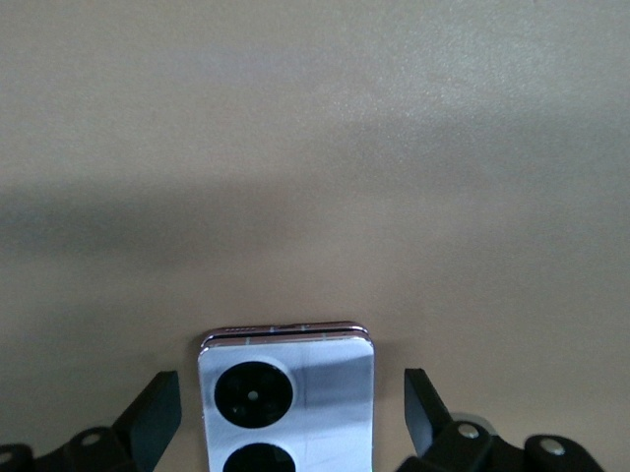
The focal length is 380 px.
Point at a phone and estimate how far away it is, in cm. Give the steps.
Location: (287, 390)
Edge pixels: (202, 396), (373, 396)
Size in pixels = 373 - 202 = 171 px
Physical size ≈ 7.1 cm
Depth = focal length · physical size / size in pixels = 380 · 7.1 / 171 = 15.8 cm
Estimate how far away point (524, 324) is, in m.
0.176
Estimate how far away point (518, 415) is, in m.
0.187
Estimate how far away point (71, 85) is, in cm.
13.9
